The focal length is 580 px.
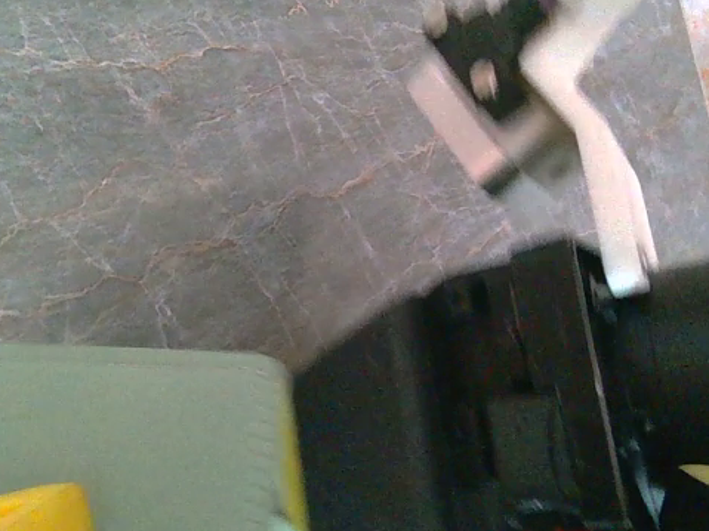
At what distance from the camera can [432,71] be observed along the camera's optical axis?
135mm

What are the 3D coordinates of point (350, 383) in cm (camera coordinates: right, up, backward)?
(-0.1, -2.5, -12.1)

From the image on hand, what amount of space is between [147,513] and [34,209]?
8.3 centimetres

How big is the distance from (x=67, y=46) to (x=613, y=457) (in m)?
0.16

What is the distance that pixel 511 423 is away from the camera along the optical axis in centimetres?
8.7

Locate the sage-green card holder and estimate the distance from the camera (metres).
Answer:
(93, 444), 0.105 metres

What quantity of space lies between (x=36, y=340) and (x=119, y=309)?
2.1 centimetres

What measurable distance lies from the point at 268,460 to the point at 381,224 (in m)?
0.12

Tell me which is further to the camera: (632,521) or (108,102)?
(108,102)

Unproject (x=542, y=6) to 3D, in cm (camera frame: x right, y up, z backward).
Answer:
(3.9, 5.4, -12.1)

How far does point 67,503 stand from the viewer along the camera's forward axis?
88 millimetres

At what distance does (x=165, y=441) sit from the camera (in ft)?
0.36

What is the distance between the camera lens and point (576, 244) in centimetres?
8.6

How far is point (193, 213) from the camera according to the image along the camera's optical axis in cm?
17.0

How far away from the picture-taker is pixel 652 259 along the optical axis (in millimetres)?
107

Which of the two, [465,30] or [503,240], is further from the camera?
[503,240]

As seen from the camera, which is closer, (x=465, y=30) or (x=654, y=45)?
(x=465, y=30)

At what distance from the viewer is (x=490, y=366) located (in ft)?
0.36
